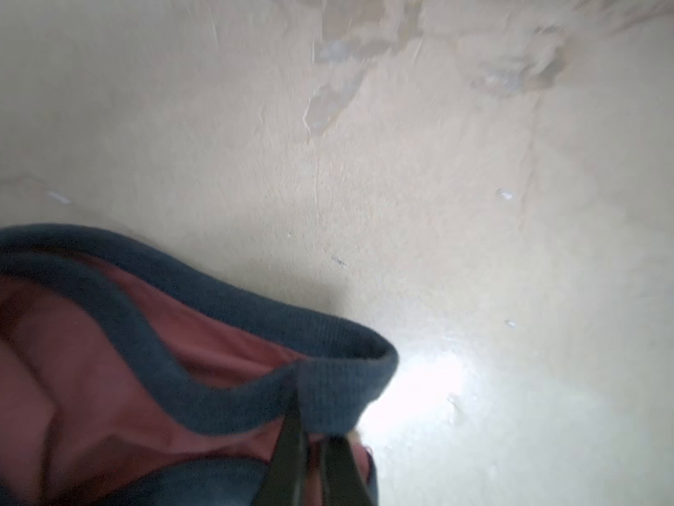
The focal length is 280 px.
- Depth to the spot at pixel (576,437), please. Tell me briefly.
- It's 0.14 metres away.
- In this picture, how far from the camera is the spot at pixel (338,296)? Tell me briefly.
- It's about 0.12 metres away.
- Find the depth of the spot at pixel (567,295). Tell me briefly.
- About 0.14 metres.
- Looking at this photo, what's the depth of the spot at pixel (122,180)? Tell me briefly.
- 0.11 metres.
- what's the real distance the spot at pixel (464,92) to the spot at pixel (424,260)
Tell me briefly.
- Just about 0.07 metres.
